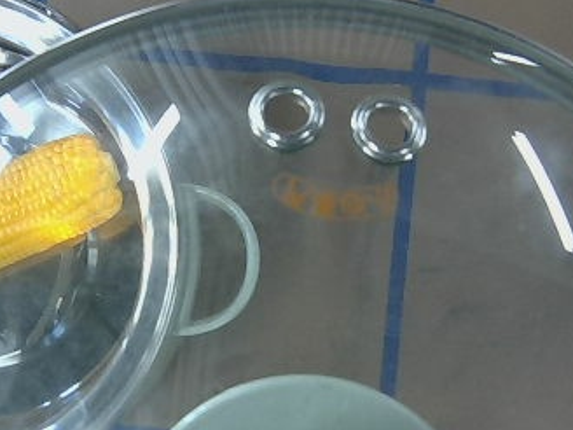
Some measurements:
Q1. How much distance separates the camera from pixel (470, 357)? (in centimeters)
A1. 48.4 centimeters

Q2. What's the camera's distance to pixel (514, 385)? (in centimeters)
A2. 48.5 centimeters

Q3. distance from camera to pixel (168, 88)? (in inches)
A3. 8.0 inches

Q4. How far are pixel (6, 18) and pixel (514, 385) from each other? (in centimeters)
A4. 34.7 centimeters

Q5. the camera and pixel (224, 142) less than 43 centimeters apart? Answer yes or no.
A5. yes

